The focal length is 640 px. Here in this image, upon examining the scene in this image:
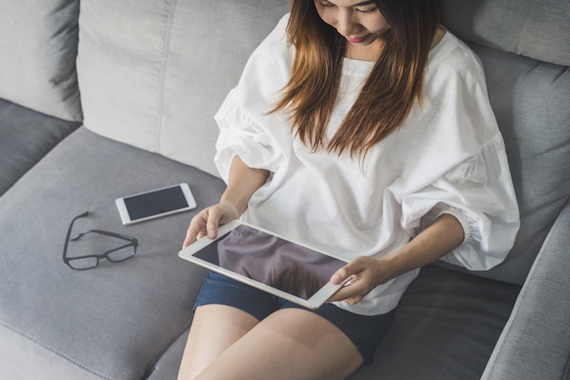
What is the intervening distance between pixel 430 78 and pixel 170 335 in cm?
75

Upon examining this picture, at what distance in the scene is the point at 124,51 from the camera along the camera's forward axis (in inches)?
66.2

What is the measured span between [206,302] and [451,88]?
64 cm

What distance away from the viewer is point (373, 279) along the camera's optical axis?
1.12 m

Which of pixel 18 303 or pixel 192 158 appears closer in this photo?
pixel 18 303

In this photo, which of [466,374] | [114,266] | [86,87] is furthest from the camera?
[86,87]

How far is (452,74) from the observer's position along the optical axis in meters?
1.19

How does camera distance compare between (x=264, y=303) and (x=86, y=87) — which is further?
(x=86, y=87)

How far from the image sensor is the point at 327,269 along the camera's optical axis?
3.71 ft

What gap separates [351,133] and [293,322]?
38cm

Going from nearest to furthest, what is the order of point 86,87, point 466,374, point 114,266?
1. point 466,374
2. point 114,266
3. point 86,87

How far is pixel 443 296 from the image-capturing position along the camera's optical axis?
138cm

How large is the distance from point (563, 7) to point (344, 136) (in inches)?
18.5

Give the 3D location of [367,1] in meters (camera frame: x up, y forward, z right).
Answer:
(0.32, 1.08, 0.14)

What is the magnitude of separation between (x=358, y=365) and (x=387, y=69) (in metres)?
0.56

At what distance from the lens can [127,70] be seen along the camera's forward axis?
1691 mm

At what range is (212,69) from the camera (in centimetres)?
156

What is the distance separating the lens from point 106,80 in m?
1.74

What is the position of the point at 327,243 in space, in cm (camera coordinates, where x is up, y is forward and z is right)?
(-11, 132, 9)

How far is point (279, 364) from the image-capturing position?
3.64 feet

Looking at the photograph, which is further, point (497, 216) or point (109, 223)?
point (109, 223)

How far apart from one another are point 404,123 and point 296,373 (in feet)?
1.66

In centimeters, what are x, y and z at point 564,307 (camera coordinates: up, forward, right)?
(-20, 106, 47)
